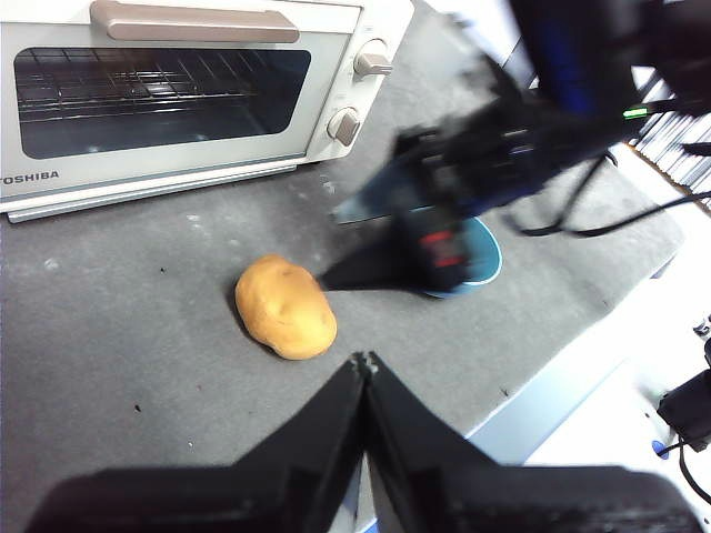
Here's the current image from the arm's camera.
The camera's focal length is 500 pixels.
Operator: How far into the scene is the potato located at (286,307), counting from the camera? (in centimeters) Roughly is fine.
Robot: approximately 39 centimeters
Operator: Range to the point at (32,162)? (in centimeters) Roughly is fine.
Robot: approximately 36 centimeters
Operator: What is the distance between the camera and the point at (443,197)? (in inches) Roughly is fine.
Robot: approximately 15 inches
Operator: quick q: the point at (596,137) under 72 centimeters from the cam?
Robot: yes
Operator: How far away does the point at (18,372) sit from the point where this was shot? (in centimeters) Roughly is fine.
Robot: approximately 33 centimeters
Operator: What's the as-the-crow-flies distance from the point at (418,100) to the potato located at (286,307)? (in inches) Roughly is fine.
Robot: approximately 21 inches
